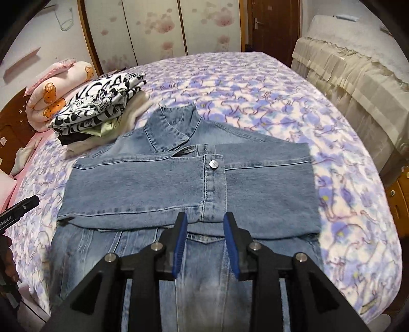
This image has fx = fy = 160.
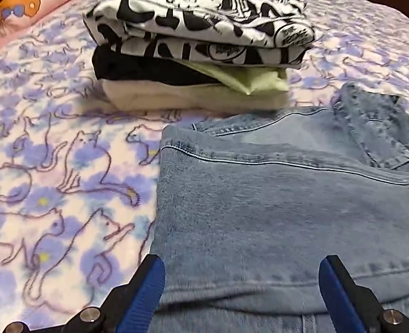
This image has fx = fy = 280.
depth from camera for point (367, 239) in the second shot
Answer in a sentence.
Point (367, 239) in the second shot sits about 0.255 m away.
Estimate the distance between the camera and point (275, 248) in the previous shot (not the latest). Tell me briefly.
Somewhere near 0.203 m.
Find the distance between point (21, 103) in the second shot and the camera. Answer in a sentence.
Its depth is about 0.400 m.
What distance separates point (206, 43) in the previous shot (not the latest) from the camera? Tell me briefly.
Looks like 1.417 m.
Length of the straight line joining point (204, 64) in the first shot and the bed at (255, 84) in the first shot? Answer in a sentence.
I'd say 0.483 m.
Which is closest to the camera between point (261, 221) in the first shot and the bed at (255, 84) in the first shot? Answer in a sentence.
Point (261, 221) in the first shot is closer.
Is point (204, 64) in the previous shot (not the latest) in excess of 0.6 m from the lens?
Yes
